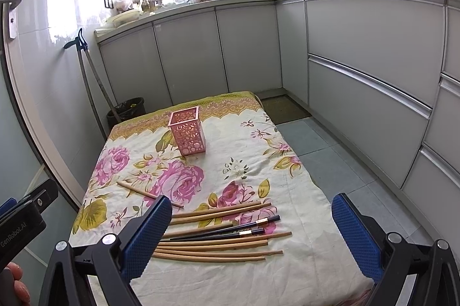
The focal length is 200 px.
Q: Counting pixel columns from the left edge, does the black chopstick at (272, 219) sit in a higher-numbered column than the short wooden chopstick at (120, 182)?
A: Yes
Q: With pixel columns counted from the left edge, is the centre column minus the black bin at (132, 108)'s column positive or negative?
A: Positive
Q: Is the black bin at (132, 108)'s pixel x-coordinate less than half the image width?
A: Yes
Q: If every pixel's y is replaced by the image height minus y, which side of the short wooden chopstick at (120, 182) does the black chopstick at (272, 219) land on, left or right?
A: Right
